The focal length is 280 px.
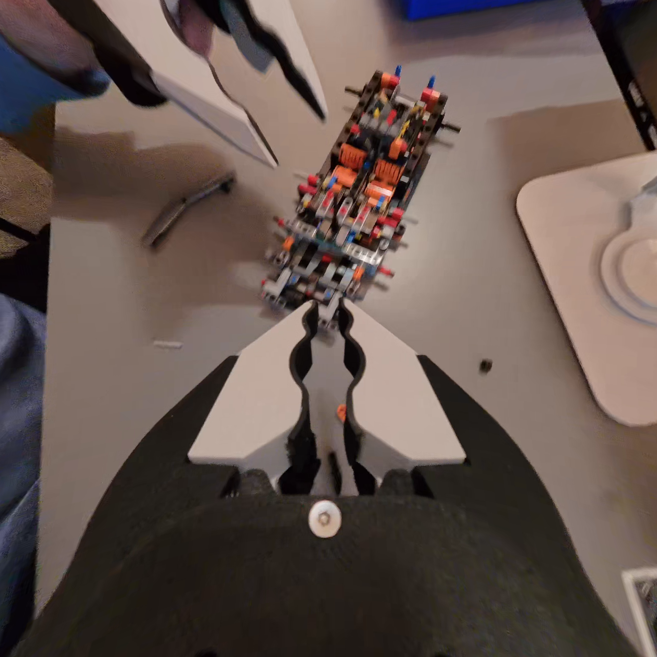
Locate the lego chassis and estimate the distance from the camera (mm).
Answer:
[359,199], 238 mm

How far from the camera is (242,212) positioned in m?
0.266

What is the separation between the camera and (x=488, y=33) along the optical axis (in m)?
0.298

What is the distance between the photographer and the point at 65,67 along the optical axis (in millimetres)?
179

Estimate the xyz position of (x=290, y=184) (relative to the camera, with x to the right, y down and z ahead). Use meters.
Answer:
(-0.037, -0.141, 0.270)

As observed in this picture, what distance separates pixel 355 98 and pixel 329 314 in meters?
0.238

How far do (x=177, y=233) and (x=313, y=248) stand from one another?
0.133 m

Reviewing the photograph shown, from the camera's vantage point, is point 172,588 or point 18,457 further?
point 18,457

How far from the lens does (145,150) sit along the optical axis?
11.09 inches

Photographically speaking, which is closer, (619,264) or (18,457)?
(18,457)

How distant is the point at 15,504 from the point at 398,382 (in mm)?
313

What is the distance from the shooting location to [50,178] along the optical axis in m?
1.141

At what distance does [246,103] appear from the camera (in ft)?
0.951

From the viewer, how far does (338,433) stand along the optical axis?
0.225 metres

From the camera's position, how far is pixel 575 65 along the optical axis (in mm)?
286

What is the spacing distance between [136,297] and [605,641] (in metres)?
0.311

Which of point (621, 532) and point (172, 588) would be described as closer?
point (172, 588)

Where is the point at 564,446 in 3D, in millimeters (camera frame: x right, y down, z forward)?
(186, 93, 217)
